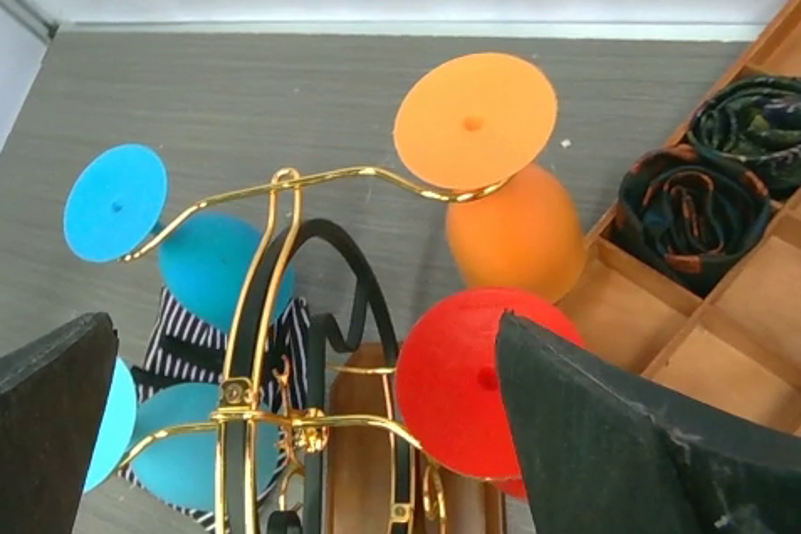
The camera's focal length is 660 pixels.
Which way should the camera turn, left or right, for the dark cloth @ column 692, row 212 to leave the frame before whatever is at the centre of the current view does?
Left.
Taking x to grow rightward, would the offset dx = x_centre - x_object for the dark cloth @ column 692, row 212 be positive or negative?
Negative.
